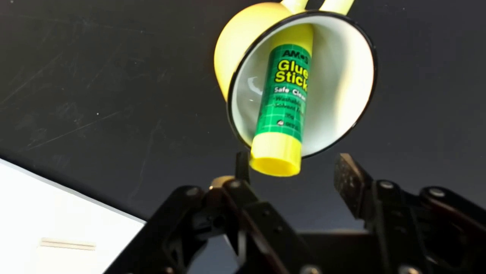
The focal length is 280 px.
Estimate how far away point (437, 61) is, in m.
0.282
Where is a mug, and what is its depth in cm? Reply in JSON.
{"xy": [343, 66], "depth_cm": 17.6}
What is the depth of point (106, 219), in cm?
27.9
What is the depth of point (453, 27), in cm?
26.6
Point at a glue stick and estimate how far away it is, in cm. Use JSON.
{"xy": [277, 139], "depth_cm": 15.1}
